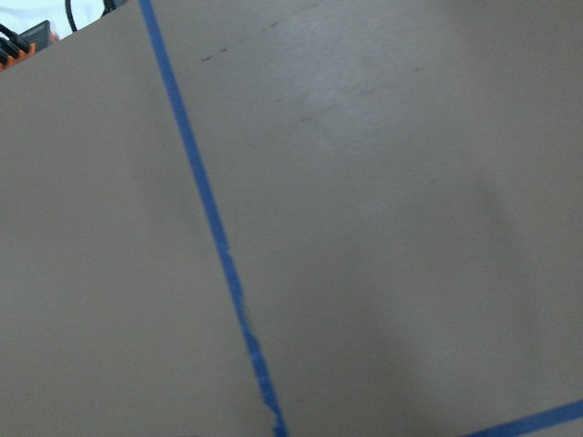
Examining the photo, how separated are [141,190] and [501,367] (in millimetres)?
285

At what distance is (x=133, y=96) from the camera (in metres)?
0.341

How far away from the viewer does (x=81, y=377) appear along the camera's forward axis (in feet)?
1.068

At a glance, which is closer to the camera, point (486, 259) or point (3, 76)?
point (486, 259)

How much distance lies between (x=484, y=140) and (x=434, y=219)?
2.46 inches

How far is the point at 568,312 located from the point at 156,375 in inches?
11.25

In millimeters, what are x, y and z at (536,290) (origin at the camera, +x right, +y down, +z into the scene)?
(155, 47, 268)

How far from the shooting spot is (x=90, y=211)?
0.339 metres

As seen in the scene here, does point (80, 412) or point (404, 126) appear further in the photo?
point (80, 412)

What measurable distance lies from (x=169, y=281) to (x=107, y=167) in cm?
10.7

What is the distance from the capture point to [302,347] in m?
0.294

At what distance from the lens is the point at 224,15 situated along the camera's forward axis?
0.330 metres

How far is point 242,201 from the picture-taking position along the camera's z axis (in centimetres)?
31.3

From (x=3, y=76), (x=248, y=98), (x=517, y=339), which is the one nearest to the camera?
(x=517, y=339)

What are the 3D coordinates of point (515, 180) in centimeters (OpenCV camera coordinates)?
(14.6, -2.4, 27.6)

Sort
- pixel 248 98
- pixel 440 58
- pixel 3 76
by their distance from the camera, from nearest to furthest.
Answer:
pixel 440 58 < pixel 248 98 < pixel 3 76

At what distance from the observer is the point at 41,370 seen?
0.330m

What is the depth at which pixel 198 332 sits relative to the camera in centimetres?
31.1

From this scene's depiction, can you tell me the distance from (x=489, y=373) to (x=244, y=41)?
0.959 feet

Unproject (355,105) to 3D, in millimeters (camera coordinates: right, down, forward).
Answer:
(45, -81, 303)

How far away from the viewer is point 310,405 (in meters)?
0.290

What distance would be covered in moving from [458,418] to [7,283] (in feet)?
1.179

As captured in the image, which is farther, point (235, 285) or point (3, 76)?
point (3, 76)
